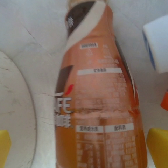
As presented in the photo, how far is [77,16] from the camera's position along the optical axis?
0.097 meters

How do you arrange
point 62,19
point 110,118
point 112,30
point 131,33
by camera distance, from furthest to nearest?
point 62,19
point 131,33
point 112,30
point 110,118

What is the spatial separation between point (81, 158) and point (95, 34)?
0.072 metres

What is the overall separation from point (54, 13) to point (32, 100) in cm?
10.0

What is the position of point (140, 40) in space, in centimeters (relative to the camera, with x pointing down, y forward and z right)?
(-3.5, 11.4, 4.6)

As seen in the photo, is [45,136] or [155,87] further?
[45,136]

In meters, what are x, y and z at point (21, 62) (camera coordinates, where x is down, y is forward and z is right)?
(-0.026, 0.164, -0.077)

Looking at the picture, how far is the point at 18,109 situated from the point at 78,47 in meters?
0.092

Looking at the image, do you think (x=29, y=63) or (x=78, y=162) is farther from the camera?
(x=29, y=63)

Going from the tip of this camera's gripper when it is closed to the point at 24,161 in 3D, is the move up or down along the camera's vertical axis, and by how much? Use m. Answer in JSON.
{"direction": "down", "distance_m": 0.046}

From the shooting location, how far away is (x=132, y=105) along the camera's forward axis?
0.239 ft

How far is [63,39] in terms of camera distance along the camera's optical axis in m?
0.142

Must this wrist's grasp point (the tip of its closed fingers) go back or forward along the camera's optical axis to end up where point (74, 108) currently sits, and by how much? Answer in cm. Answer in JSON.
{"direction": "back", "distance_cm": 1.8}

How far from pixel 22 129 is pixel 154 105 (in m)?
0.124

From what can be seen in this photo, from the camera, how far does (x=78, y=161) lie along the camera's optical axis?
71 mm

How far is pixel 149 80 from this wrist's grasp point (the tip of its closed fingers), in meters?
0.071

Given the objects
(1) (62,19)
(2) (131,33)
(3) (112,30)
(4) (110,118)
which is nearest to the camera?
(4) (110,118)

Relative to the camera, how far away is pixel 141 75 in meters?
0.114

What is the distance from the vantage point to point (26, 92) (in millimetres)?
153

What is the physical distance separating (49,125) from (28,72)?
0.220 feet

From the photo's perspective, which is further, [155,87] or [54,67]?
[54,67]

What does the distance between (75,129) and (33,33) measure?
12.9 centimetres

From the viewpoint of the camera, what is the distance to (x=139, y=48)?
11.5 centimetres

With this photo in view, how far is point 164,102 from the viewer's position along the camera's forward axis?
0.286 ft

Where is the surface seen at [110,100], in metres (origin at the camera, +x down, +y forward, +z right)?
(0.008, 0.071, 0.013)

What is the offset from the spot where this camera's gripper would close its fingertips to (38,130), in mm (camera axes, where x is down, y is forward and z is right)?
(18, 63, -49)

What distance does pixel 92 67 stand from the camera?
0.258 ft
